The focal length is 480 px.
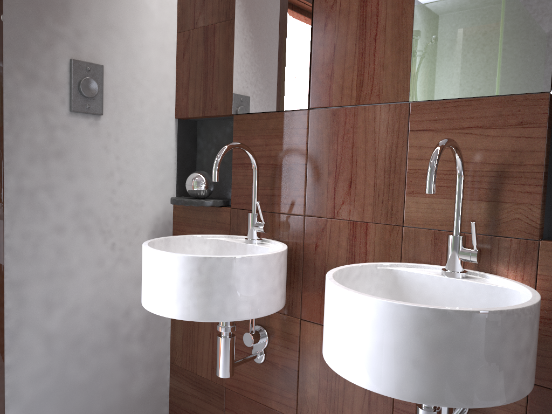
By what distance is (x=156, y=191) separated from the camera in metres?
1.78

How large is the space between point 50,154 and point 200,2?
2.45 ft

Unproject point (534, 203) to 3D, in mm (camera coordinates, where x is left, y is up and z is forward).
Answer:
(-563, 8, 1041)

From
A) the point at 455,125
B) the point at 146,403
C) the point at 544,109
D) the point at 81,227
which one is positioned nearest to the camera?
the point at 544,109

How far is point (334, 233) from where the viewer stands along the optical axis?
1374mm

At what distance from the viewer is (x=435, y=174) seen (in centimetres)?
96

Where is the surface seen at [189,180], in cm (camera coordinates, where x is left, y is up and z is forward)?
(30, 9, 169)

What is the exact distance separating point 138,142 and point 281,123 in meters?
0.55

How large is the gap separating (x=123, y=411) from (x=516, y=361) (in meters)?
1.42

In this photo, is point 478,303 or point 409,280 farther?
point 409,280

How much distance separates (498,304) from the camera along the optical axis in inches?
40.1

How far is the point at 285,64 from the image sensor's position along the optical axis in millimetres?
1463

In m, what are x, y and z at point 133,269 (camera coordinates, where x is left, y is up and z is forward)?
(0.51, -0.22, 1.73)

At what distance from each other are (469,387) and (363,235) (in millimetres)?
573

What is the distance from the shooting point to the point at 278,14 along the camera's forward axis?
1.47 metres

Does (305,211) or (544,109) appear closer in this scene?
(544,109)

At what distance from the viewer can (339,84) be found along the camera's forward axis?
1346mm

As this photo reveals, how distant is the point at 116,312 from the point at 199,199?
495mm

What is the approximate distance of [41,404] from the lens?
4.94ft

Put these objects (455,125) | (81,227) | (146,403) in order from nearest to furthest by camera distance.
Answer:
(455,125) → (81,227) → (146,403)

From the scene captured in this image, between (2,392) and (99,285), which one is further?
(99,285)

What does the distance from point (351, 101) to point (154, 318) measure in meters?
1.10

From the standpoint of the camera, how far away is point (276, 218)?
1.51 metres
